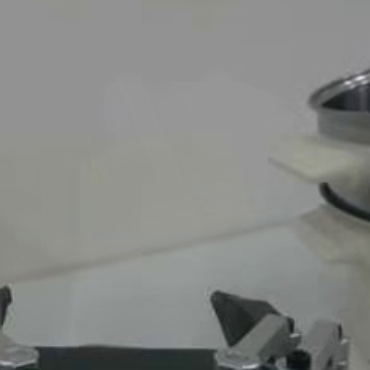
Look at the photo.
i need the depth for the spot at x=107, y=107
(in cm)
71.2
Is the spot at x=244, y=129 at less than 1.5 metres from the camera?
yes
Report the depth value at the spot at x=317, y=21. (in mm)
715
